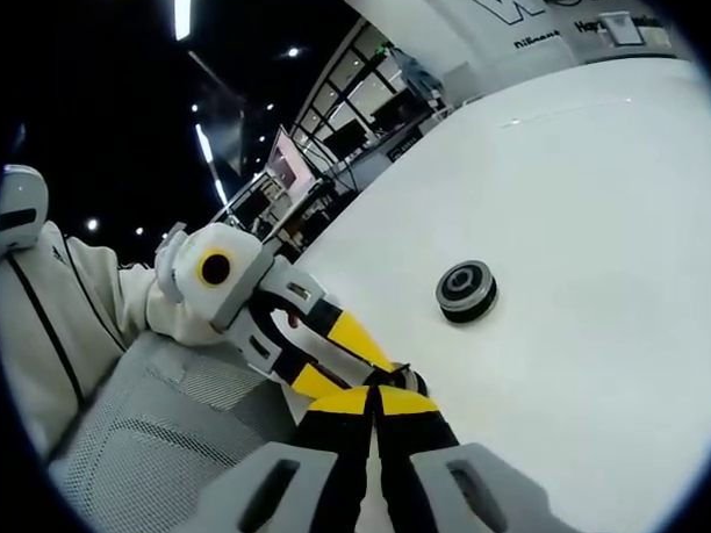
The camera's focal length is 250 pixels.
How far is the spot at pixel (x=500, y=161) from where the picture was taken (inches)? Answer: 10.7 inches.
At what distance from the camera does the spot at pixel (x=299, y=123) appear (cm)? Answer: Approximately 483.8 centimetres.
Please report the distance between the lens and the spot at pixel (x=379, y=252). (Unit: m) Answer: Close to 0.329 metres.
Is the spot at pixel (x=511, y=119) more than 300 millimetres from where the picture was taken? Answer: yep
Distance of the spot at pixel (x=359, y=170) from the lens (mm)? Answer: That's 2413 millimetres.
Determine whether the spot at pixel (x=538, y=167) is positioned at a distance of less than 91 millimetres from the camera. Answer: nope
